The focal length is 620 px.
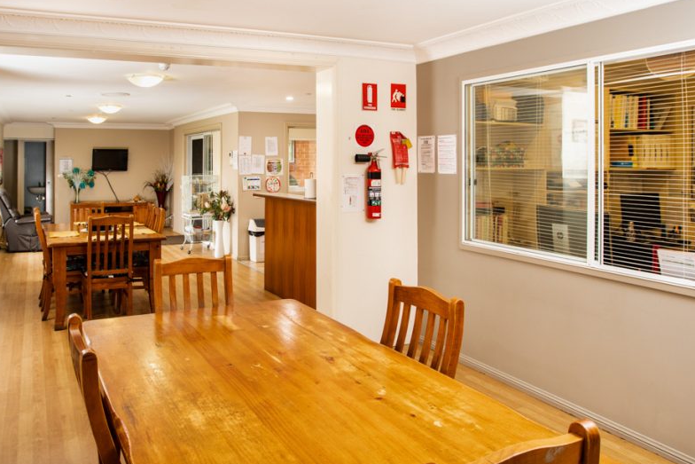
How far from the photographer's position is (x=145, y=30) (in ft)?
12.2

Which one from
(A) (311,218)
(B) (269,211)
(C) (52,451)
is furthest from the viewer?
(B) (269,211)

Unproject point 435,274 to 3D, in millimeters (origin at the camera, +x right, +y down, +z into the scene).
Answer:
(645, 315, 4583)

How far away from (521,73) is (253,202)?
19.8ft

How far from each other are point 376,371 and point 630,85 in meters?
2.17

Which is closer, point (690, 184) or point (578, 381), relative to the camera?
point (690, 184)

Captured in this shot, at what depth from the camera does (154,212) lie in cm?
662

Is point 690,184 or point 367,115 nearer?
point 690,184

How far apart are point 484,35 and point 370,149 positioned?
105cm

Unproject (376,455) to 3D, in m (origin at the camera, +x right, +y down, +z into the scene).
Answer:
(0.06, 0.50, 1.38)

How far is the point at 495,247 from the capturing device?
411 centimetres

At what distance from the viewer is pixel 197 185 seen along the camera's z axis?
10.5m

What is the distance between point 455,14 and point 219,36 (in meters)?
1.45

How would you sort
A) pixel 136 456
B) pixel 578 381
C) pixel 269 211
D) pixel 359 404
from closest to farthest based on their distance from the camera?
1. pixel 136 456
2. pixel 359 404
3. pixel 578 381
4. pixel 269 211

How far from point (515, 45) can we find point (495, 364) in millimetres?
2019

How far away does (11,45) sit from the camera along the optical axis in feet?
11.3

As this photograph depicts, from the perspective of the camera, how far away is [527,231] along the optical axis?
12.8 ft

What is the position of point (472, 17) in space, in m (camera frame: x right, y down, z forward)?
(0.73, -1.25, 3.71)

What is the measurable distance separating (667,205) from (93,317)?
4.84 meters

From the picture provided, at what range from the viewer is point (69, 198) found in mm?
12519

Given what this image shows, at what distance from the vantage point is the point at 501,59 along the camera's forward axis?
396 centimetres

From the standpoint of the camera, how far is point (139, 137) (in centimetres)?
1307

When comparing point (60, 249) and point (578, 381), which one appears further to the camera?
point (60, 249)
